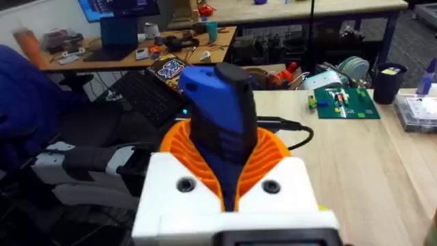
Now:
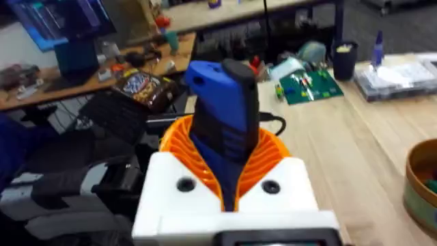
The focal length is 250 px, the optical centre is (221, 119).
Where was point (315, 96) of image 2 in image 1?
[348, 114]
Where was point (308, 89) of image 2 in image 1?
[342, 106]
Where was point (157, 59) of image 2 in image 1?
[194, 47]
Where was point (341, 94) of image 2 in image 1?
[378, 118]
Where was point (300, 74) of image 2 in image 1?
[336, 88]
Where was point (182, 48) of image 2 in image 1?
[220, 40]
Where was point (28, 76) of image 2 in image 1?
[72, 43]
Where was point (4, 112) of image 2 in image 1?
[46, 73]
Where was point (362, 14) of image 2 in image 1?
[414, 33]
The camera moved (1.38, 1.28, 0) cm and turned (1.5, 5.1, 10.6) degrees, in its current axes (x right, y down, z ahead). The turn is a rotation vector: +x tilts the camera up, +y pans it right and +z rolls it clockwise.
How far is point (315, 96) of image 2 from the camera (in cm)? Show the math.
Match in image 1: (348, 114)
Lens distortion: small
With the camera's turn undone = (348, 114) rotated by (-1.5, -5.1, -10.6) degrees = (319, 100)
Disparity in x = 319 − 315 = 4 px, too small to triangulate
Estimated depth ≈ 74.8 cm
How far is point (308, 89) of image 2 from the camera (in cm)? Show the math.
Match in image 1: (342, 106)
Lens distortion: small
With the camera's turn undone = (342, 106) rotated by (-1.5, -5.1, -10.6) degrees = (312, 94)
Disparity in y = 94 − 89 = 5 px, too small to triangulate
Estimated depth ≈ 78.4 cm
